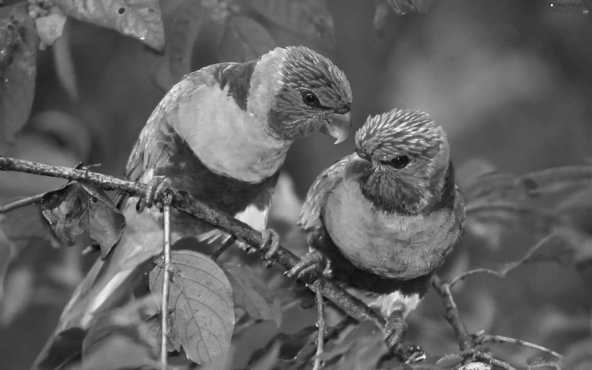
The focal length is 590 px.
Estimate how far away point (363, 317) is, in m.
0.370
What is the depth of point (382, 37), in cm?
38.1
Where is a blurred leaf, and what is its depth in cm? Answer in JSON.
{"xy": [198, 303], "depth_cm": 34.3}
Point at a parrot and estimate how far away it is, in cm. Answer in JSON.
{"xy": [214, 160], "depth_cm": 36.3}
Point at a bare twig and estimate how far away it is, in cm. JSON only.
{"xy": [165, 284], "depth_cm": 31.8}
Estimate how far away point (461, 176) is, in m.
0.392
